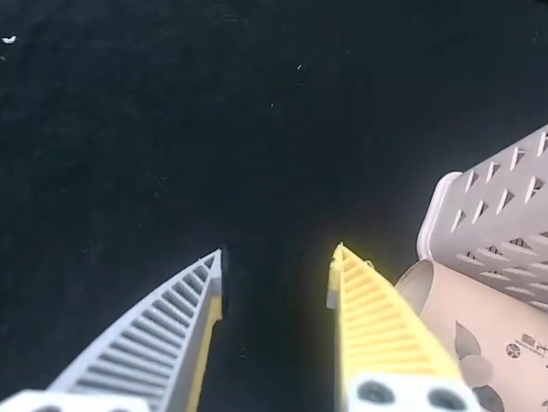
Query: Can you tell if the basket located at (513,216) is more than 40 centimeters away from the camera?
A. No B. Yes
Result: A
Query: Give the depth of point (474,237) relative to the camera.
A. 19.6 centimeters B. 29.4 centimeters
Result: A
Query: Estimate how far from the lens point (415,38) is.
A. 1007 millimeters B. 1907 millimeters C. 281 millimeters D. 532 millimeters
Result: C
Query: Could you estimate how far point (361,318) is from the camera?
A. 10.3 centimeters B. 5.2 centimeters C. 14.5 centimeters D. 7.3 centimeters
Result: A
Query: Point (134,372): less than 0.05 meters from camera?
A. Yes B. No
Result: B
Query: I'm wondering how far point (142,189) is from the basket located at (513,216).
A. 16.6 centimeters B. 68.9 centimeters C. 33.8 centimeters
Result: A
